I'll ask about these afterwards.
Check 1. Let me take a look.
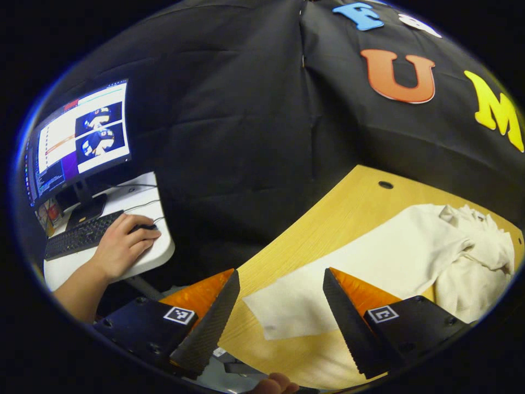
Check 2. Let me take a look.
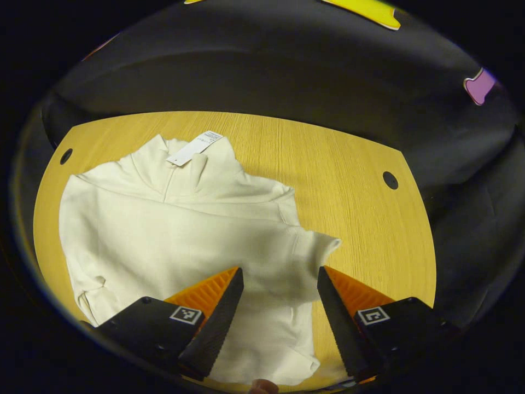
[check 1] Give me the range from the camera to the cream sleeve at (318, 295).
18 cm.
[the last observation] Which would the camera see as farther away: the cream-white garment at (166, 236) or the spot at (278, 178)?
The spot at (278, 178).
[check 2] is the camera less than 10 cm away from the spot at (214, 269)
Nope.
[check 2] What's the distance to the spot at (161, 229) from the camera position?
22 cm.
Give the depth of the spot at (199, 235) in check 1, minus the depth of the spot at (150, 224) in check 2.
59 cm.
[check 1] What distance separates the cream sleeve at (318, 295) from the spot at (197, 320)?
17 cm.
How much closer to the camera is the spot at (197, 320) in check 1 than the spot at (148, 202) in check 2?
17 cm.
